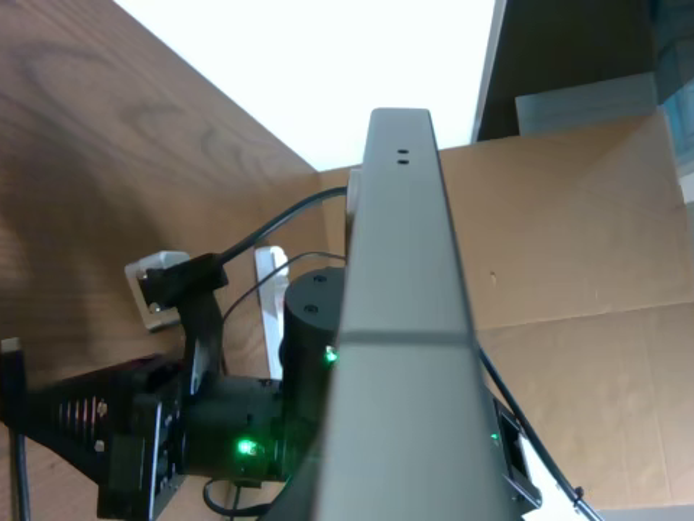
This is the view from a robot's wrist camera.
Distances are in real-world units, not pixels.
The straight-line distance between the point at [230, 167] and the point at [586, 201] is 28.8 inches.
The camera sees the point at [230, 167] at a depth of 24.9 inches.
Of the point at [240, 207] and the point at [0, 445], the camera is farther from the point at [240, 207].
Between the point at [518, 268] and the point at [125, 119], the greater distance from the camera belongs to the point at [518, 268].
